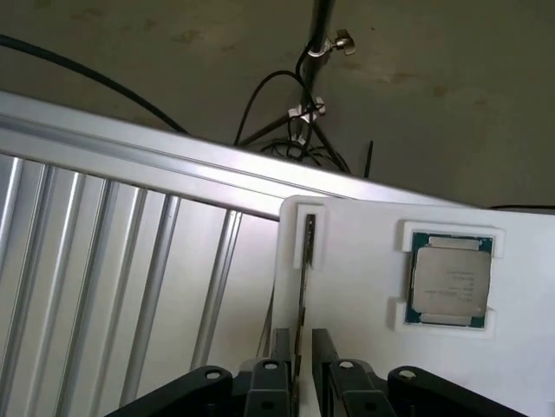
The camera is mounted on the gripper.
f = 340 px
- How wide do my fingers need to spread to hold the processor chip at 452,265, in cm?
- approximately 4.3 cm
- distance from camera to the processor chip at 452,265, in cm?
- approximately 19.1 cm
